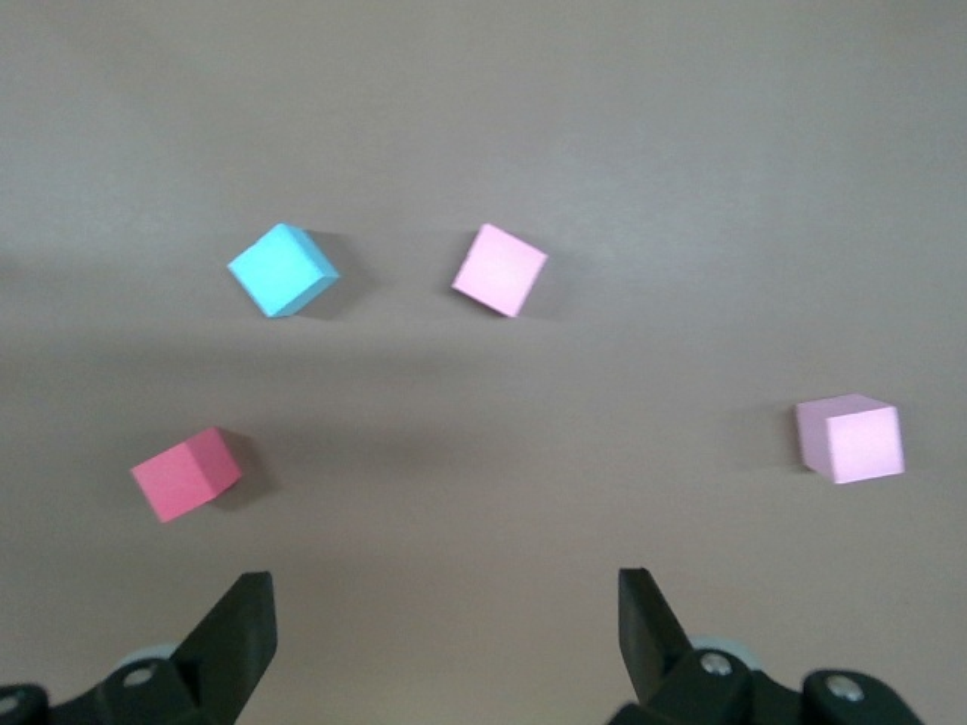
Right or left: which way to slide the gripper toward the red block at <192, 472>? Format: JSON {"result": "left"}
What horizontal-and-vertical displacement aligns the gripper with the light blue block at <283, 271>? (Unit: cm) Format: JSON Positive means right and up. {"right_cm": -16.2, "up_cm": 10.1}
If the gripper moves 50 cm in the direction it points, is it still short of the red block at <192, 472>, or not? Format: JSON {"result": false}
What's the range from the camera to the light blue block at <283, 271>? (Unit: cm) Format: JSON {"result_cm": 50.5}
